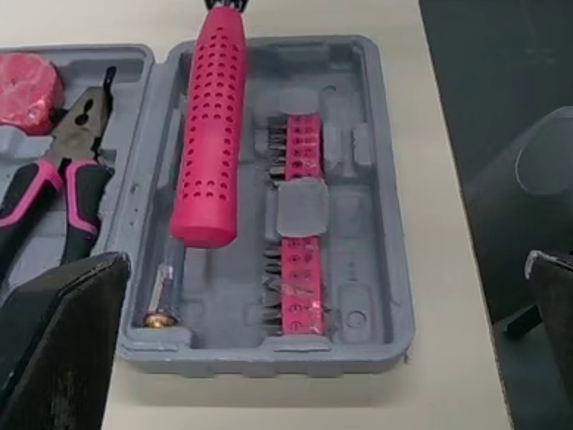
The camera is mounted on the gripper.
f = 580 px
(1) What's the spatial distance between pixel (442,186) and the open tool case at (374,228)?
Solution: 4.5 centimeters
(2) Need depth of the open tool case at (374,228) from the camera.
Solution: 25.5 centimeters
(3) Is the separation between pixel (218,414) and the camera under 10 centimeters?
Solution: nope
